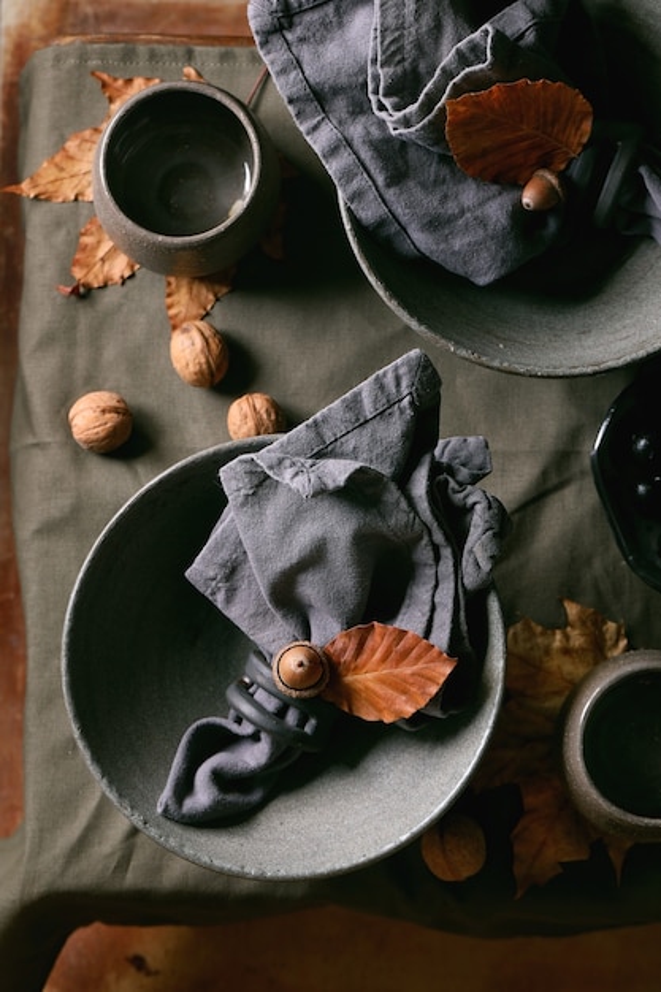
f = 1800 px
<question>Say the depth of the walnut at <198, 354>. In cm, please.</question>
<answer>102.2 cm</answer>
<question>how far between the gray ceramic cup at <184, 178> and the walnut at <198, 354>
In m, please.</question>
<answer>0.109 m</answer>
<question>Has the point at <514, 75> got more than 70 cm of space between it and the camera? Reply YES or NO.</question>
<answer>YES</answer>
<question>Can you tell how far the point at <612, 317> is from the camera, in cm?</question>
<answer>96.7 cm</answer>
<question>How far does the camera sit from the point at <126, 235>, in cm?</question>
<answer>98.7 cm</answer>
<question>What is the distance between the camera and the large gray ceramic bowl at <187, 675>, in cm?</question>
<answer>98.2 cm</answer>
